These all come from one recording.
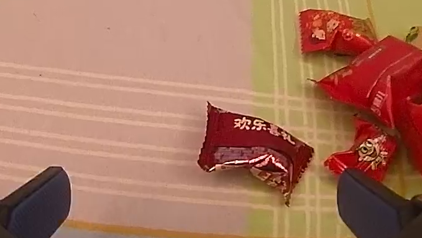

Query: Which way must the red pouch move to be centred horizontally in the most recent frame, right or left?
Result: Left
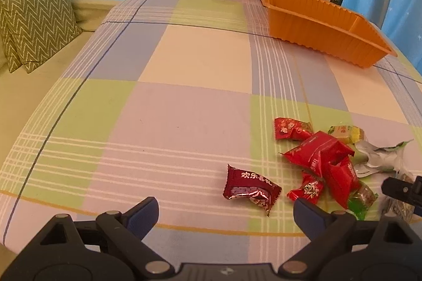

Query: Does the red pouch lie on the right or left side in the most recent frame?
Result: Right
